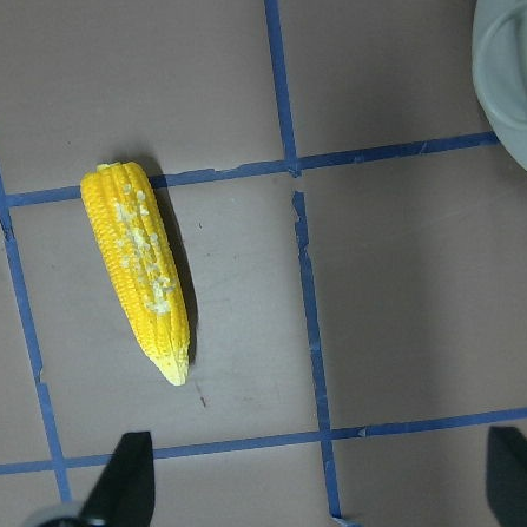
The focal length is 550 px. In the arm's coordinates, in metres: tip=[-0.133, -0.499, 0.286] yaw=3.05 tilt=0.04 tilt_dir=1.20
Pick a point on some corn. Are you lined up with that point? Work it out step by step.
Corn: at (117, 193)
Spot straight below the gripper: (294, 263)
Offset right in the image ≈ -0.127 m
Offset up in the image ≈ 0.063 m
Image right, in the arm's axes = (cos(yaw), sin(yaw)) = (cos(3.05), sin(3.05)) = (-0.996, 0.091)
Image up, in the arm's axes = (-sin(yaw), cos(yaw)) = (-0.091, -0.996)
Move = offset right * image right + offset up * image up = -0.127 * (-0.996, 0.091) + 0.063 * (-0.091, -0.996) = (0.121, -0.074) m
New position = tip + move = (-0.133, -0.499) + (0.121, -0.074) = (-0.012, -0.573) m
Distance to move = sqrt(0.121^2 + (-0.074)^2) = 0.142 m
Lined up (within 0.02 m)? 0.142 >= 0.02, so no
